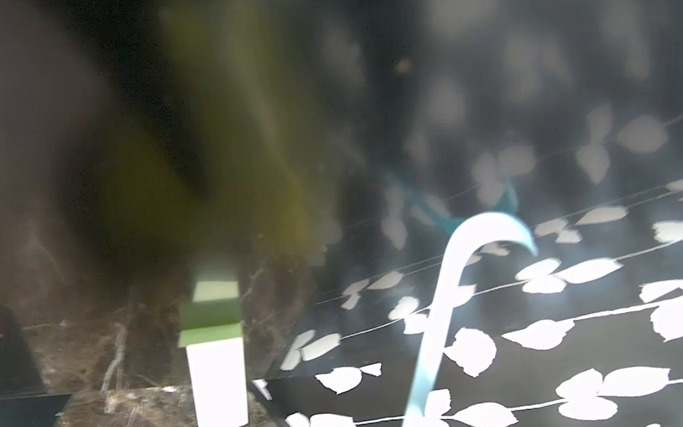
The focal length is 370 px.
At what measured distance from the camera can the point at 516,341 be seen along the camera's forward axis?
21.55 inches

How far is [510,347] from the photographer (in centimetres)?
55.7

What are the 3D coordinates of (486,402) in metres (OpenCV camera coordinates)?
(0.254, 0.312, 0.632)

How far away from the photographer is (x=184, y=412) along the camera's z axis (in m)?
0.480

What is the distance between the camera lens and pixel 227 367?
0.138 m

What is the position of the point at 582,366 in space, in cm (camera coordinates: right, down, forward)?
(37.0, 22.2, 55.9)

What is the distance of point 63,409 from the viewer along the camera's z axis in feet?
1.117

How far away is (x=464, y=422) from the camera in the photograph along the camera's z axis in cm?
66.8

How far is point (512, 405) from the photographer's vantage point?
62.6 cm

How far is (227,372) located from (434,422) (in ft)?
2.167

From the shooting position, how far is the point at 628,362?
21.48 inches

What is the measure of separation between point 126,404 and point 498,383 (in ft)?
1.790

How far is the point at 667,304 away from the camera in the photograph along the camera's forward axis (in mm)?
483

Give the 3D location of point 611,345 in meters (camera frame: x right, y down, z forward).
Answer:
(0.393, 0.181, 0.532)

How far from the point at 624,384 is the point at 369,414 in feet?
1.386

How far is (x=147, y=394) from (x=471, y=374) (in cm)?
48.1
